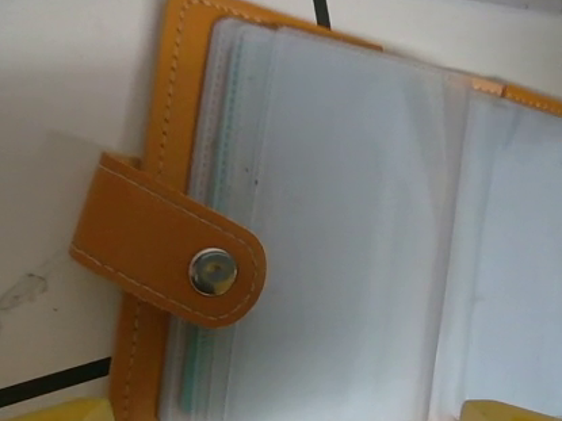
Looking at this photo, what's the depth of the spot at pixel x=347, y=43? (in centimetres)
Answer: About 14.1 cm.
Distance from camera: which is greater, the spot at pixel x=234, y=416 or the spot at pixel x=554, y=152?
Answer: The spot at pixel x=554, y=152.
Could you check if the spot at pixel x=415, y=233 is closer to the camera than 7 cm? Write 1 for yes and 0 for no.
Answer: 0
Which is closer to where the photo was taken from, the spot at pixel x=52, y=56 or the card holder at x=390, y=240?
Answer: The spot at pixel x=52, y=56.
